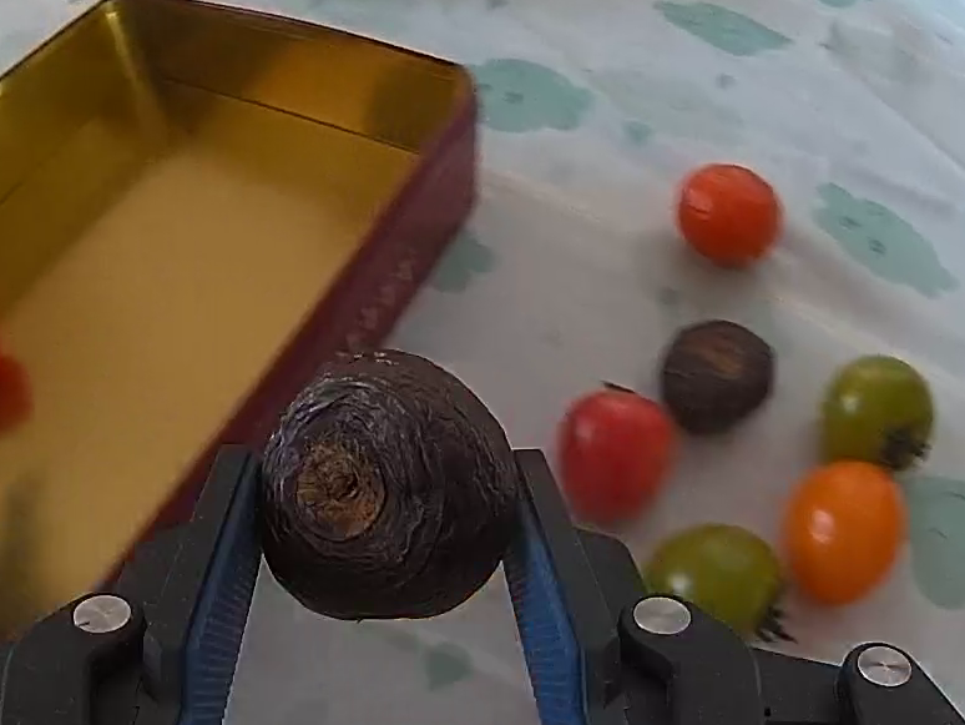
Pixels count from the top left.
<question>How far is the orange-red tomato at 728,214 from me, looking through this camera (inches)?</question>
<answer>9.2 in</answer>
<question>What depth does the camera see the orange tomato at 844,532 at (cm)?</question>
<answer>15.9 cm</answer>
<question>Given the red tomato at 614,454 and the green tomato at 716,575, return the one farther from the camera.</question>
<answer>the red tomato</answer>
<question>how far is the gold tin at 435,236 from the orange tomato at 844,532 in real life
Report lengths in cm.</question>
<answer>15.2 cm</answer>
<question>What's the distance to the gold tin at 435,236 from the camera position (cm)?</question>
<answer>24.6 cm</answer>
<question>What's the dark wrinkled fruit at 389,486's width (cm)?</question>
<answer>3.7 cm</answer>
